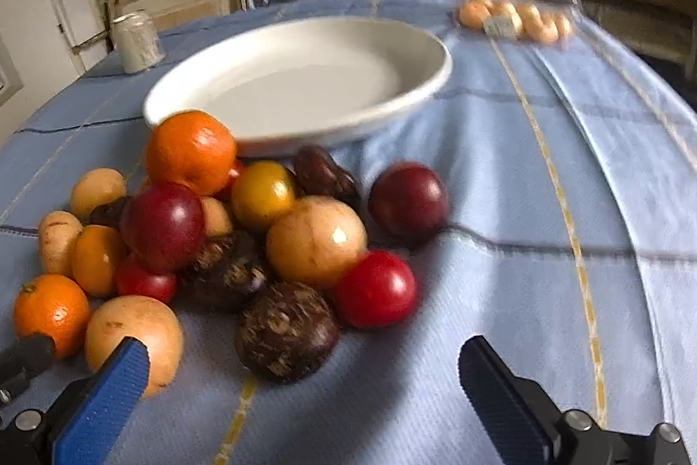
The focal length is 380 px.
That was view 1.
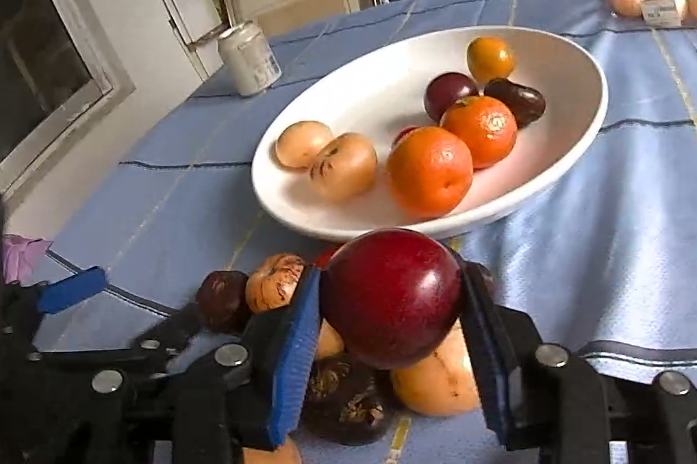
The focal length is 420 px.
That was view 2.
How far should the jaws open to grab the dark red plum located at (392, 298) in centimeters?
3.8 centimeters
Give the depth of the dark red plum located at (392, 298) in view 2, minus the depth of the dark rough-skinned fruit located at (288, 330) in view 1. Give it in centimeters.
-4.0 centimeters
